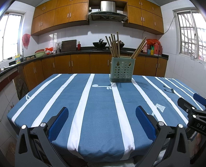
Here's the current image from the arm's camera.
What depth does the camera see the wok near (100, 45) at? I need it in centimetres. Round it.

157 centimetres.

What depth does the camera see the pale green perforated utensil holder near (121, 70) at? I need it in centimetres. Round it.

44 centimetres.

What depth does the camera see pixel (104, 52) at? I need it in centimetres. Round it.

147 centimetres.

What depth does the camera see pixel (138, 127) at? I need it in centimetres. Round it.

18 centimetres.

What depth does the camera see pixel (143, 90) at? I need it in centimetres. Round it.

38 centimetres.

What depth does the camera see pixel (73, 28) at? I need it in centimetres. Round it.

166 centimetres.

